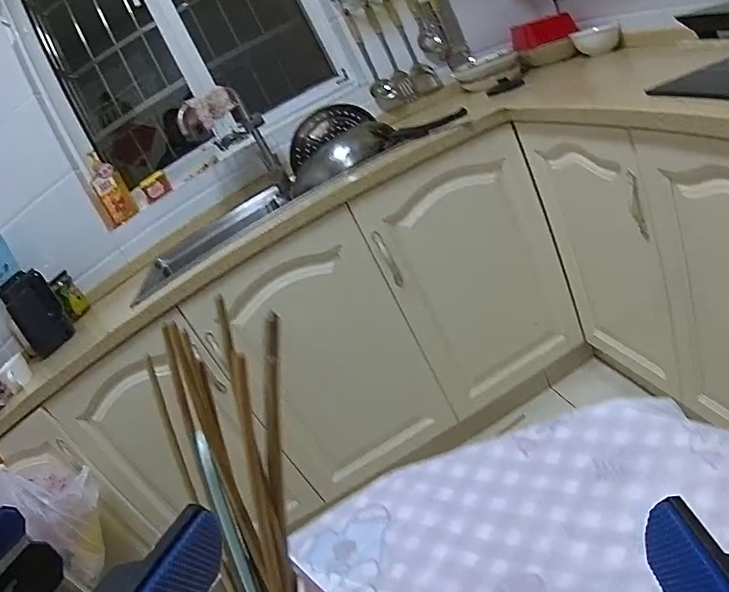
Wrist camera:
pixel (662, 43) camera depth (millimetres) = 1223
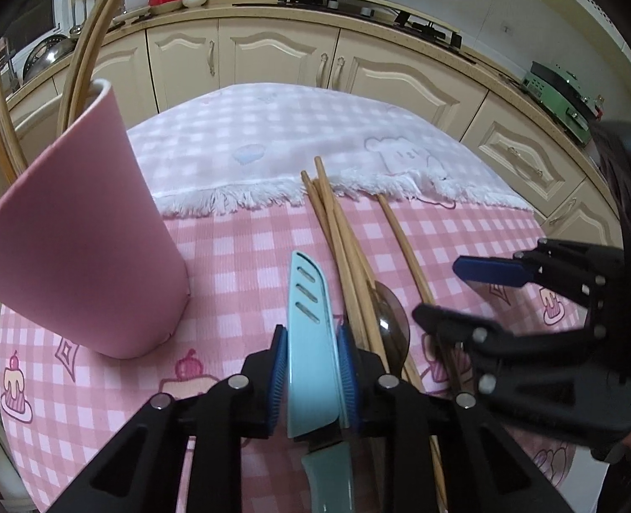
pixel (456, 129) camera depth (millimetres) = 572
